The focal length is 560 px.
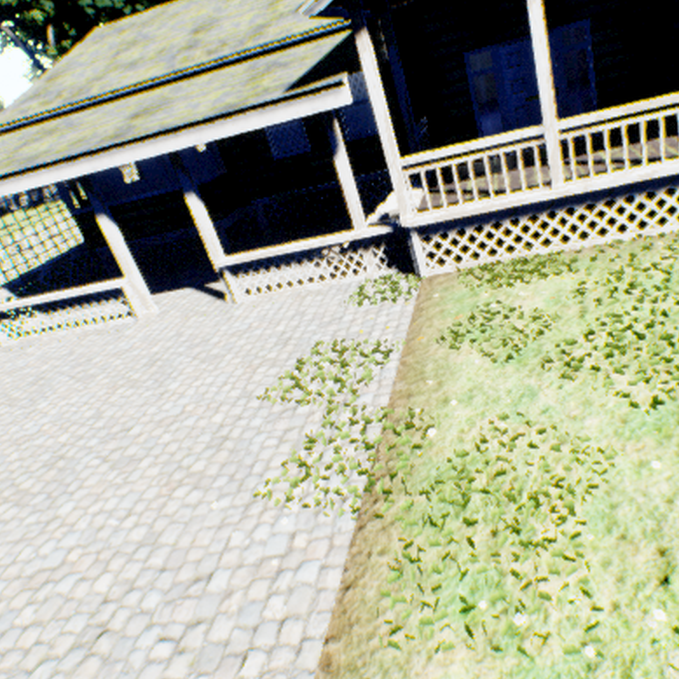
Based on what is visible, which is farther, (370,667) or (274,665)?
(274,665)

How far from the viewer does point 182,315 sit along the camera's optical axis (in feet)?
39.0

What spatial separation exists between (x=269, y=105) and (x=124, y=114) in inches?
177

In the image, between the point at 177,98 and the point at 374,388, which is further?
the point at 177,98

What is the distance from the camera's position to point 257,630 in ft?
14.7

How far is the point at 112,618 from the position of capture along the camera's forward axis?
511 centimetres

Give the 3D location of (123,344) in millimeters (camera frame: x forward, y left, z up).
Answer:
(11332, 4140, -76)

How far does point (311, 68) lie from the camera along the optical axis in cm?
974

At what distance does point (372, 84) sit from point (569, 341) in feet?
16.2

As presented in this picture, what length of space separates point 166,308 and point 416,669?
1023 centimetres

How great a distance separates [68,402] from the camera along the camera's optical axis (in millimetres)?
9600

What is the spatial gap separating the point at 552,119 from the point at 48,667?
345 inches

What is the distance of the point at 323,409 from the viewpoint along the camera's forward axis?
7.01 m

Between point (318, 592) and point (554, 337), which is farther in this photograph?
point (554, 337)

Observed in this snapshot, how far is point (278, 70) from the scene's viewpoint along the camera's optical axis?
34.6ft

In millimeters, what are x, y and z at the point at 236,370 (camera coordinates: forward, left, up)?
(8745, 1531, -462)

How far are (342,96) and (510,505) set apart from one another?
6638 millimetres

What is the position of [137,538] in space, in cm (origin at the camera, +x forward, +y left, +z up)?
(596, 201, -200)

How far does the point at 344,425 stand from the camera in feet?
21.5

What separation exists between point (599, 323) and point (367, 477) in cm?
355

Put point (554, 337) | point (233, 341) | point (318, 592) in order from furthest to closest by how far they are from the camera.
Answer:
point (233, 341)
point (554, 337)
point (318, 592)

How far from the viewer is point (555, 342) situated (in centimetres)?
670

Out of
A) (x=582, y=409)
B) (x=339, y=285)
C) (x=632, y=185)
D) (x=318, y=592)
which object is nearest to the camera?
(x=318, y=592)
